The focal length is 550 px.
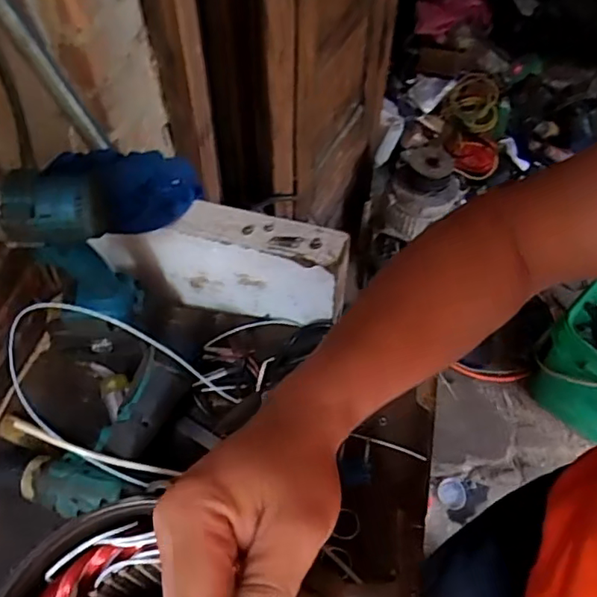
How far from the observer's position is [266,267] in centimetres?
62.3

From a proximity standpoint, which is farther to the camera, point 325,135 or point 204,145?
point 325,135

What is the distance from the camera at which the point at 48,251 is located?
51.6 centimetres

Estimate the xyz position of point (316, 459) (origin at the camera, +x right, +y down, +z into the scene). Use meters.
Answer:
(0.008, 0.074, 0.250)

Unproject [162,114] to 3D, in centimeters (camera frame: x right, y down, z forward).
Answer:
(-20.8, -28.1, 83.6)

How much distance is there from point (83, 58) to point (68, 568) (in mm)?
542

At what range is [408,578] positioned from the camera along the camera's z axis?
0.52 meters

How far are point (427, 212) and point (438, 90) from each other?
512 millimetres

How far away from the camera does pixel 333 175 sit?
131.0 cm

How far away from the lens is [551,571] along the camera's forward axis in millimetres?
390

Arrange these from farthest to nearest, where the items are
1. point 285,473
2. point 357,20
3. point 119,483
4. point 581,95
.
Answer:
point 581,95, point 357,20, point 119,483, point 285,473

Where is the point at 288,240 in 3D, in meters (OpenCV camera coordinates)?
(-0.011, -0.065, 0.613)

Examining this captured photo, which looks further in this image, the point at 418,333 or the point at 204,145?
the point at 204,145

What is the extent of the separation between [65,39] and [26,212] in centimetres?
25.3

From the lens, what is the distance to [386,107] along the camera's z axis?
1520 mm

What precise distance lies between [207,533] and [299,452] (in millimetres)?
53

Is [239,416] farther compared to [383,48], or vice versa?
[383,48]

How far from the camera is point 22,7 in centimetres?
55.7

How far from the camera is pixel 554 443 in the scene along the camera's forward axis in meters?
1.38

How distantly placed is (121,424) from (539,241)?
411 millimetres

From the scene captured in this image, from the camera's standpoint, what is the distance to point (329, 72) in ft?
3.44

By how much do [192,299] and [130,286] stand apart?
0.329 ft

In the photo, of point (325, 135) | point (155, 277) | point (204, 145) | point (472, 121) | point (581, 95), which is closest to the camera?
point (155, 277)
